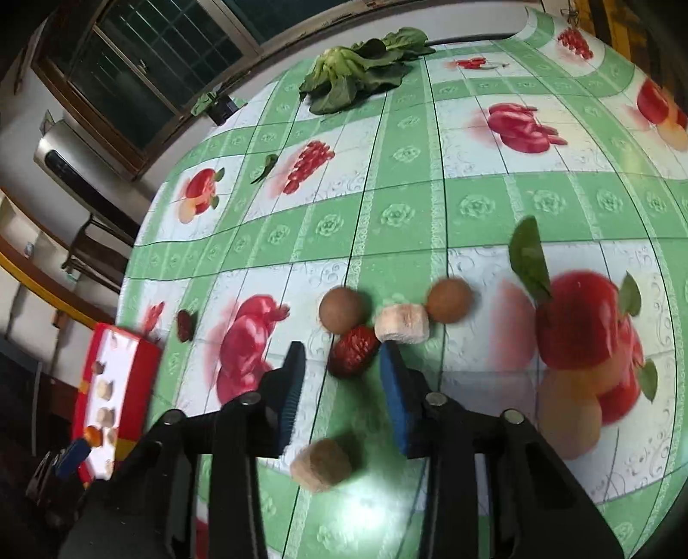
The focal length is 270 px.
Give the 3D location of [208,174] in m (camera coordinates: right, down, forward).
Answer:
(-0.195, -0.160, 0.330)

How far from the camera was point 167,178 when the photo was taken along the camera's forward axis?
0.399 meters

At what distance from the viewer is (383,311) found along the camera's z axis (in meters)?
0.119

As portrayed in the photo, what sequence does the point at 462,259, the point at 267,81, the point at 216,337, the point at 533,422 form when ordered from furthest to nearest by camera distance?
the point at 267,81, the point at 216,337, the point at 462,259, the point at 533,422

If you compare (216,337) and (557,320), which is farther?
(216,337)

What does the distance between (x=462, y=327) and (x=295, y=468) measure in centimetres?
10.1

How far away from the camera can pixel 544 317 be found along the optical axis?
0.095 m

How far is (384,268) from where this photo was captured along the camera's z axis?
0.493 feet

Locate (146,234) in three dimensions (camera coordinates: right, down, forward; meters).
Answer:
(-0.330, -0.082, 0.354)

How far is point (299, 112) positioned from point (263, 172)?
0.131m

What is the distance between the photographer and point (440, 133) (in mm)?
186

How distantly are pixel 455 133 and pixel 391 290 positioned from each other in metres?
0.150

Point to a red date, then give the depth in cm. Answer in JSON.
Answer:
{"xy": [354, 348], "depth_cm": 12.1}

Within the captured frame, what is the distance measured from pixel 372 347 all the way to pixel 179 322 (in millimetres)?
183

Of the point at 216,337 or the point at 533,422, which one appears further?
the point at 216,337

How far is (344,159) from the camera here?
8.85 inches

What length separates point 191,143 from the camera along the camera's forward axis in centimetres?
126.9

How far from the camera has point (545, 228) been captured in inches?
4.41
